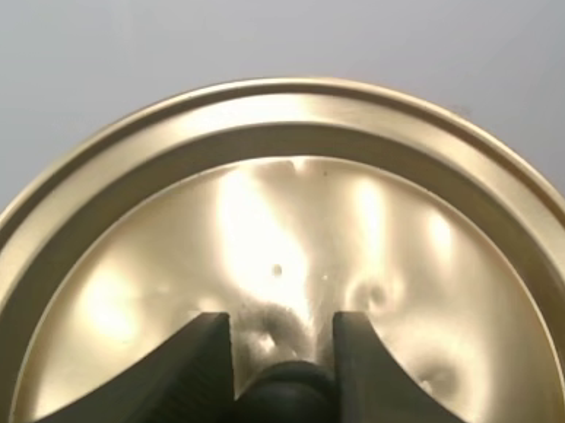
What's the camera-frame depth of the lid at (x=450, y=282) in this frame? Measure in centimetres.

14.2 centimetres.

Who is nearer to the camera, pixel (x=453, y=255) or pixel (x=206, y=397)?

Pixel (x=206, y=397).

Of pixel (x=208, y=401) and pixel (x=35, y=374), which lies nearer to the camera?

Pixel (x=208, y=401).

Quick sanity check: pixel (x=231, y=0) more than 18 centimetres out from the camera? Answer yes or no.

Yes.

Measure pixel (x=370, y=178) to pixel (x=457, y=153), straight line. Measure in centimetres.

2.3 centimetres.

